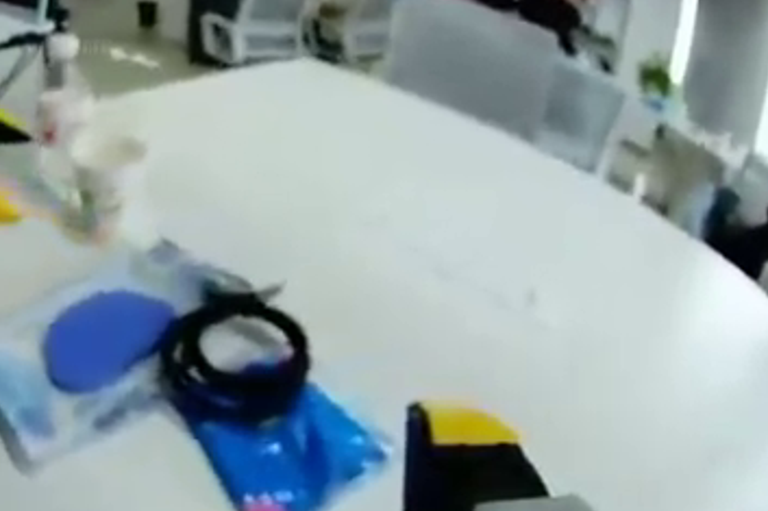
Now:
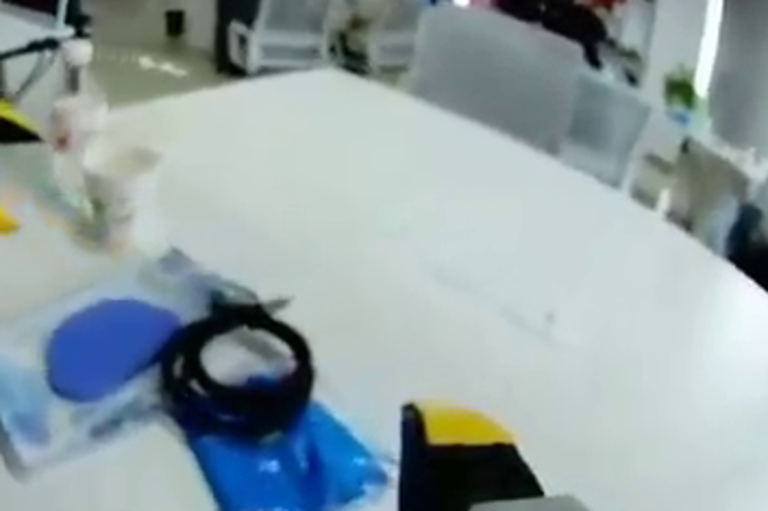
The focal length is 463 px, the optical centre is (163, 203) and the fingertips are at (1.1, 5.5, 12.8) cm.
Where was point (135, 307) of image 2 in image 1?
[130, 299]
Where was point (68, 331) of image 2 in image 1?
[64, 325]
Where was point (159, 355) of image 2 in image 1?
[157, 345]
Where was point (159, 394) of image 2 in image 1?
[159, 383]
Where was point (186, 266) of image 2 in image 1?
[176, 256]
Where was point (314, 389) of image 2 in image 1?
[310, 373]
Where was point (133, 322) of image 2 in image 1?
[129, 314]
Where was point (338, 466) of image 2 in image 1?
[337, 443]
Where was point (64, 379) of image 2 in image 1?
[62, 372]
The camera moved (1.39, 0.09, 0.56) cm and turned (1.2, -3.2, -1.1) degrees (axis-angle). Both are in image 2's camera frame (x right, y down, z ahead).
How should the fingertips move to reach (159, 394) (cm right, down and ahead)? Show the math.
Same point in image 1: (159, 383)
Lens distortion: small
Corrected for the turn = (159, 383) rotated by (-1.2, 3.2, 1.1) degrees = (181, 395)
Shift in x = 181 − 159 = 22 px
Pixels from centre = 181 − 163 = 18 px
Depth = (focal length × move right − pixels from centre × move ahead) ÷ shift = (463 × 1.39 − 18 × 0.56) ÷ 22 = (643.57 − 10.08) ÷ 22 = 633.49 ÷ 22 = 28.8 cm
Right of the camera ≈ -0.3 cm
Down from the camera ≈ 12.7 cm
Offset = (right, down, depth) − fingertips = (-0.3, 12.7, 28.8) − (1.1, 5.5, 12.8) = (-1.4, 7.2, 16.0) cm
Between the fingers? no
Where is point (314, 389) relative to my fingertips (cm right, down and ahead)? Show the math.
Same point in image 1: (310, 373)
Lens distortion: too large to triangulate
Estimated depth ≈ 29.8 cm
Right of the camera ≈ 10.8 cm
Down from the camera ≈ 13.3 cm
Offset = (right, down, depth) − fingertips = (10.8, 13.3, 29.8) − (1.1, 5.5, 12.8) = (9.7, 7.8, 17.0) cm
Between the fingers? no
